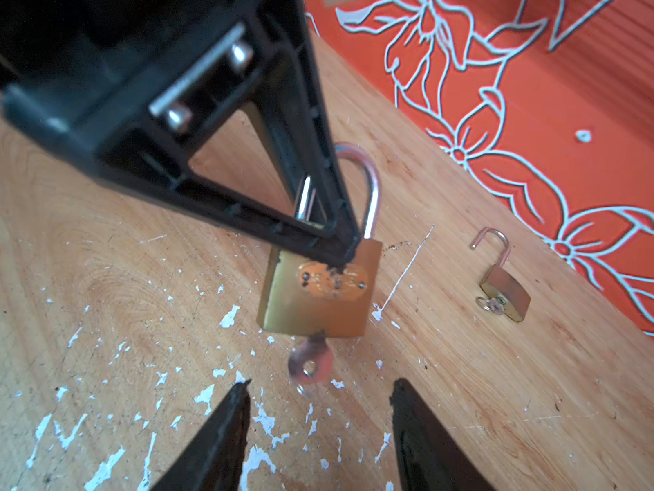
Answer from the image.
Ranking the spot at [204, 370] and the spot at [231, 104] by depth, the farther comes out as the spot at [204, 370].
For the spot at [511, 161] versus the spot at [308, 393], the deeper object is the spot at [511, 161].
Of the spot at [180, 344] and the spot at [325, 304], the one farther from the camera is the spot at [180, 344].
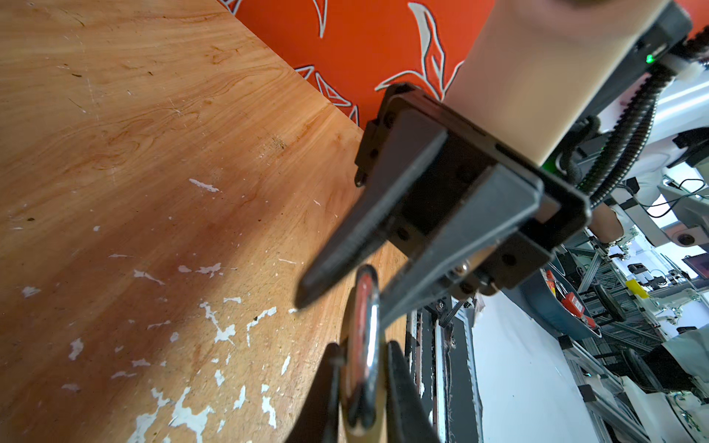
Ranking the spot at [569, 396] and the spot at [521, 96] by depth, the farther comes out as the spot at [569, 396].
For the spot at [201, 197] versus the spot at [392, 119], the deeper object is the spot at [201, 197].
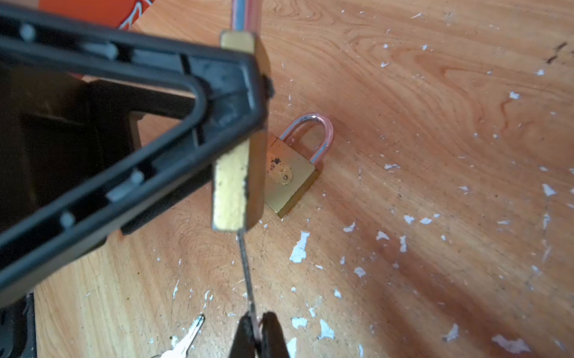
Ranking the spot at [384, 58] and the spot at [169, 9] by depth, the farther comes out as the spot at [169, 9].
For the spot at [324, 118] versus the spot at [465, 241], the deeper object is the spot at [324, 118].
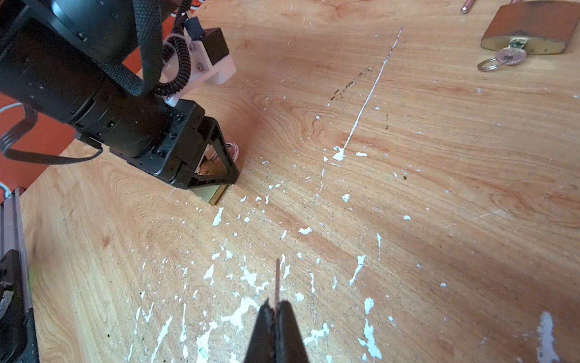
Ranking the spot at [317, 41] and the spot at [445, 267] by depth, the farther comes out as the spot at [317, 41].
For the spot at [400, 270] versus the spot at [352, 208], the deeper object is the spot at [352, 208].
